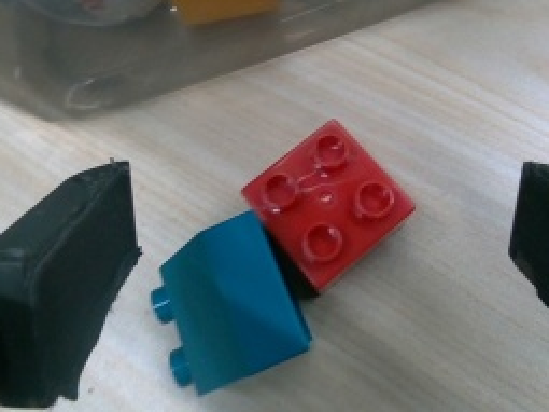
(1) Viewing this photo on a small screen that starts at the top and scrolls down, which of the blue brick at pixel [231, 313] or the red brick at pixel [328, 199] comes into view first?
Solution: the red brick
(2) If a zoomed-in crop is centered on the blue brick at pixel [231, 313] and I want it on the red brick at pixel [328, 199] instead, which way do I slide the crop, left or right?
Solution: right
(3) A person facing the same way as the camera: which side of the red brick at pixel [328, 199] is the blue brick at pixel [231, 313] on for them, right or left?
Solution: left
